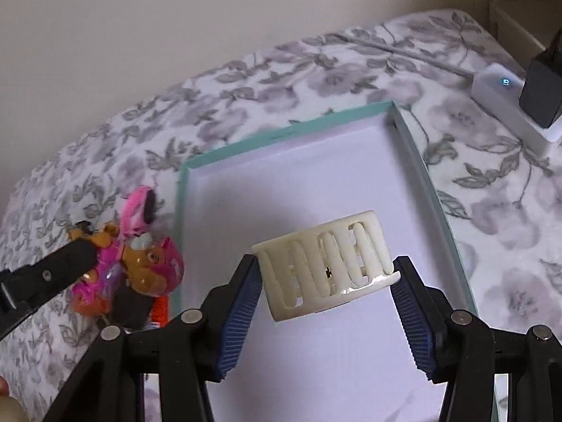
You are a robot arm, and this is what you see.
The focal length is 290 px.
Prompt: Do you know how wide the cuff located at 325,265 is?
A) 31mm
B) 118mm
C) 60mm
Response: A

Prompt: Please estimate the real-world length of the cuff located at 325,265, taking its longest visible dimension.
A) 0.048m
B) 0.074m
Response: A

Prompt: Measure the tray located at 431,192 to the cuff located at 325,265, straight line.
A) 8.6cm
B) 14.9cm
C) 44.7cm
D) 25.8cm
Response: B

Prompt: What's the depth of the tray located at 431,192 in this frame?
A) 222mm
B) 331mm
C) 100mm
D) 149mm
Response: A

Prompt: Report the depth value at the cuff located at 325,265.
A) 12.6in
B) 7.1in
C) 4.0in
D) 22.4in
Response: C

